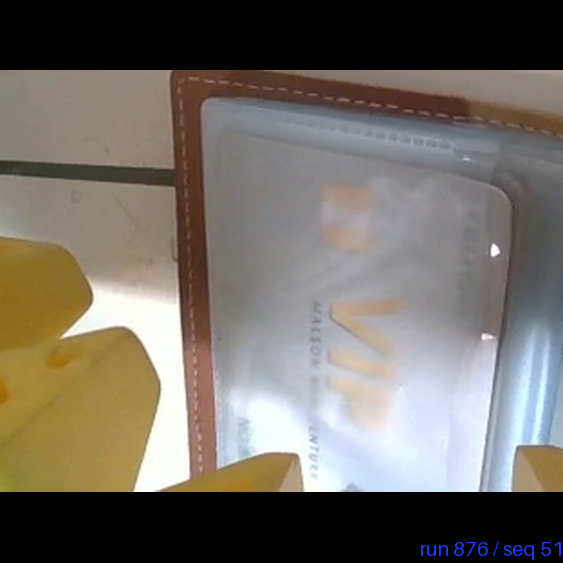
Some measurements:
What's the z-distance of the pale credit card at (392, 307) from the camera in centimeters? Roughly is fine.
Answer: 12
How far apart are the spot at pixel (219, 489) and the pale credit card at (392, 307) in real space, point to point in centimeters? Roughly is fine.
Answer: 5
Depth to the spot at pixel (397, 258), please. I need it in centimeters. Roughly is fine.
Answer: 11
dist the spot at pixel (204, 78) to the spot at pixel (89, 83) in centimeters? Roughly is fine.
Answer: 4
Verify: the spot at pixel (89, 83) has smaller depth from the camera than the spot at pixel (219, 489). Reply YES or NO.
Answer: NO
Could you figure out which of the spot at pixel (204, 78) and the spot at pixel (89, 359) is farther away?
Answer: spot at pixel (204, 78)
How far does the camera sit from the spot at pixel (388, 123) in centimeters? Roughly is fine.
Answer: 11
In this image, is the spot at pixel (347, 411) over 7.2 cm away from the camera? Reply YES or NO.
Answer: YES
